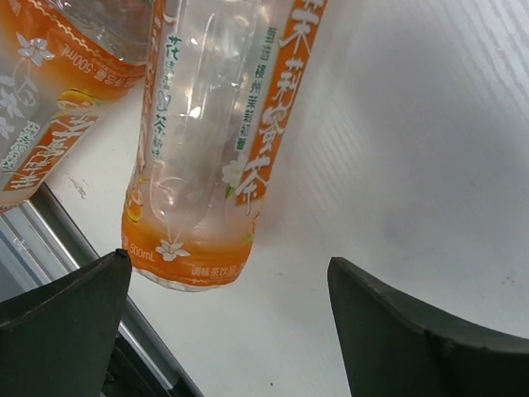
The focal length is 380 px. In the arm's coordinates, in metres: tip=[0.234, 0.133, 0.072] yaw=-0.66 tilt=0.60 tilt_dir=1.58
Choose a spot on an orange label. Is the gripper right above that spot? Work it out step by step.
Orange label: at (295, 44)
Where the gripper would land: (245, 243)
Error right in the picture ≈ 0.018 m
Error up in the picture ≈ 0.080 m
Picture right, in the arm's axes = (cos(yaw), sin(yaw)) = (cos(-0.66), sin(-0.66)) = (0.790, -0.613)
Picture up, in the arm's axes = (-sin(yaw), cos(yaw)) = (0.613, 0.790)
Move = error right × picture right + error up × picture up = 0.018 × (0.790, -0.613) + 0.080 × (0.613, 0.790) = (0.063, 0.052) m
Goal = tip + move = (0.234, 0.133) + (0.063, 0.052) = (0.297, 0.185) m
Distance to move = √(0.063² + 0.052²) = 0.082 m
Lined up (within 0.02 m)? 0.082 ≥ 0.02, so no
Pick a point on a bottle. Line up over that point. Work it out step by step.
Bottle: at (229, 49)
Where the gripper would land: (245, 243)
Error right in the picture ≈ 0.001 m
Error up in the picture ≈ 0.078 m
Picture right, in the arm's axes = (cos(yaw), sin(yaw)) = (cos(-0.66), sin(-0.66)) = (0.790, -0.613)
Picture up, in the arm's axes = (-sin(yaw), cos(yaw)) = (0.613, 0.790)
Move = error right × picture right + error up × picture up = 0.001 × (0.790, -0.613) + 0.078 × (0.613, 0.790) = (0.049, 0.061) m
Goal = tip + move = (0.234, 0.133) + (0.049, 0.061) = (0.283, 0.194) m
Distance to move = √(0.049² + 0.061²) = 0.078 m
Lined up already (within 0.02 m)? 0.078 ≥ 0.02, so no
